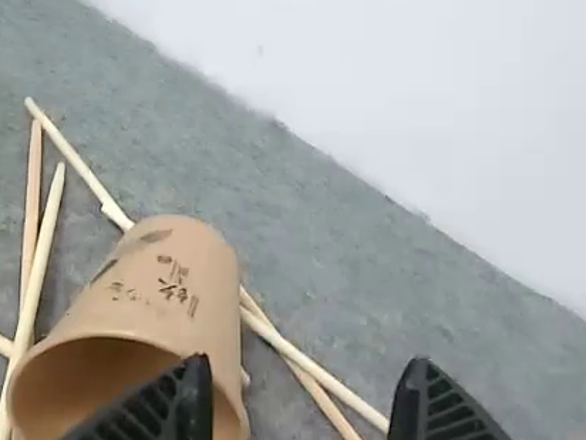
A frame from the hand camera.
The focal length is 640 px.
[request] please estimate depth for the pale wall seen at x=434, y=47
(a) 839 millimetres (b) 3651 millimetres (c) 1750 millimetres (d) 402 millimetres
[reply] (d) 402 millimetres
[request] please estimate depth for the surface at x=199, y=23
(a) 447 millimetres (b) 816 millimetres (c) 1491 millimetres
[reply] (a) 447 millimetres
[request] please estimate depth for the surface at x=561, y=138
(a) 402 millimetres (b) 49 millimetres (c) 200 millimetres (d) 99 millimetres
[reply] (a) 402 millimetres
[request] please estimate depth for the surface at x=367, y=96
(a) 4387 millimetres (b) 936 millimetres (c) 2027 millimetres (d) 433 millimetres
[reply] (d) 433 millimetres
